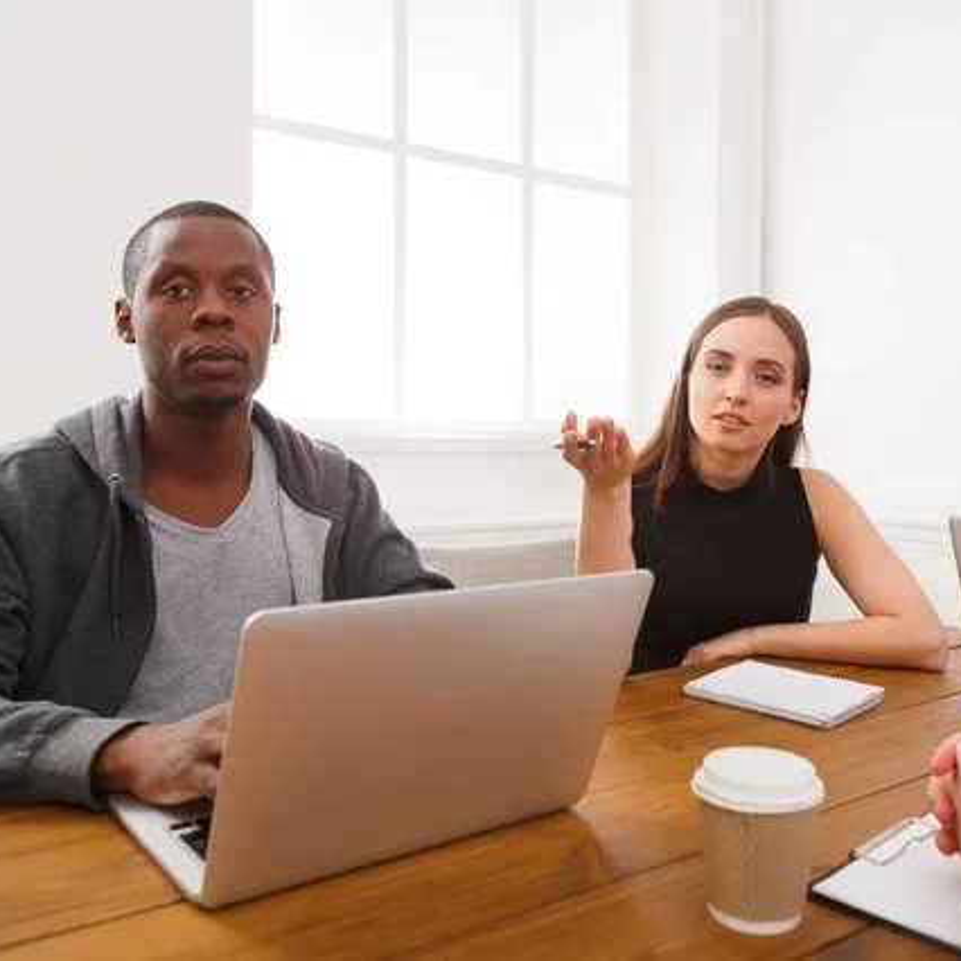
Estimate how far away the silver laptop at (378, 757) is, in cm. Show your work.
Edges: (113, 799), (634, 649)
Actual span ≈ 37.4 cm
Span in the image = √((634 - 113)² + (799 - 649)²) = 542 px
Focal length ≈ 1030 px
Distance from the camera = focal length · actual span / span in the image = 1030 · 37.4 / 542 = 71.1 cm
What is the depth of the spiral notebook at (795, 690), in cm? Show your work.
Edges: (701, 676), (868, 711)
Actual span ≈ 21.0 cm
Span in the image = √((868 - 701)² + (711 - 676)²) = 171 px
Distance from the camera = focal length · actual span / span in the image = 1030 · 21.0 / 171 = 126.5 cm
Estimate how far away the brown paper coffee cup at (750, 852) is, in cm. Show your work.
Edges: (757, 746), (757, 935)
Actual span ≈ 12.2 cm
Span in the image = 935 - 746 = 189 px
Distance from the camera = focal length · actual span / span in the image = 1030 · 12.2 / 189 = 66.5 cm
